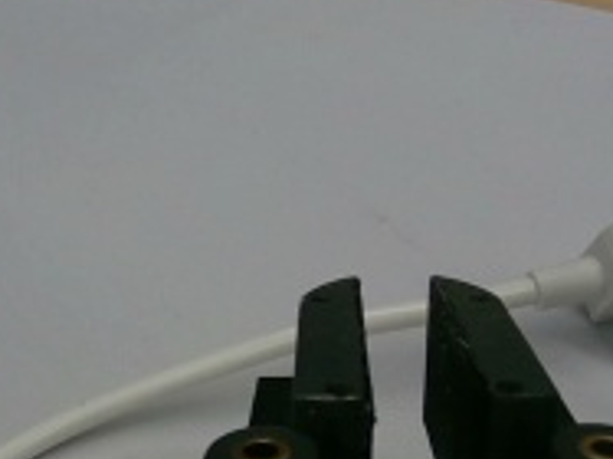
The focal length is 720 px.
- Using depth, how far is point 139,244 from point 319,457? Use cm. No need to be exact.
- Roughly 18 centimeters in a straight line.
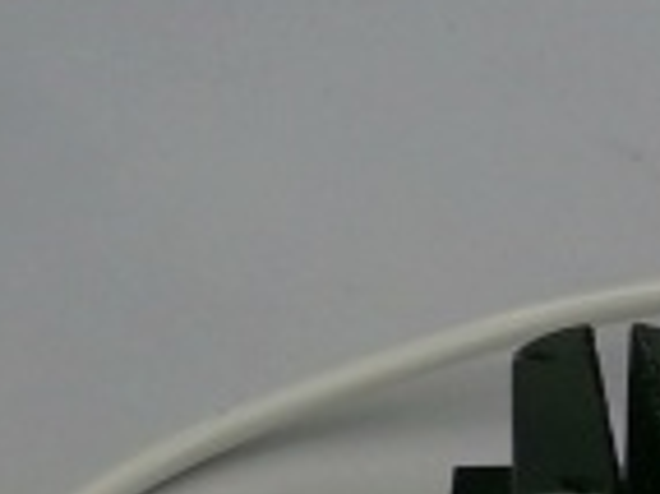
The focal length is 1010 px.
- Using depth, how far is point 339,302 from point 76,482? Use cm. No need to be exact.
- Roughly 6 centimeters in a straight line.
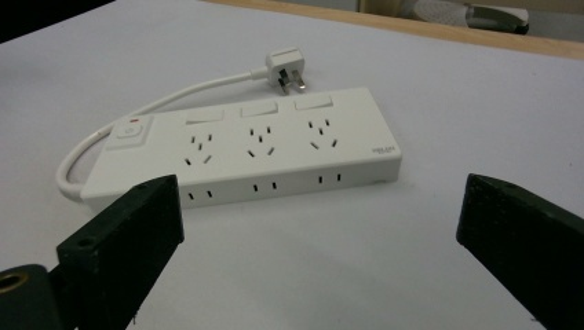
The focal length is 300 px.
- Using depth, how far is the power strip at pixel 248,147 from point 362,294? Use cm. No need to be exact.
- Roughly 12 centimeters in a straight line.
